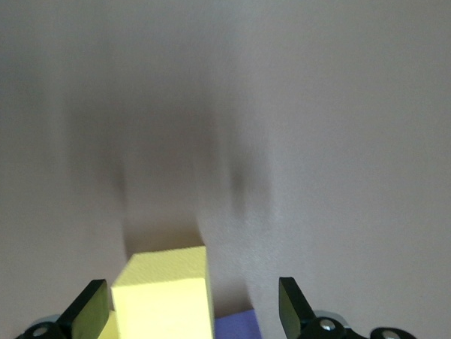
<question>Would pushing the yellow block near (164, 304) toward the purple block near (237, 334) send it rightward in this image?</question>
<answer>Yes.</answer>
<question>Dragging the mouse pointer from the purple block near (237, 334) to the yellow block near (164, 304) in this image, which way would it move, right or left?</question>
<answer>Left.</answer>
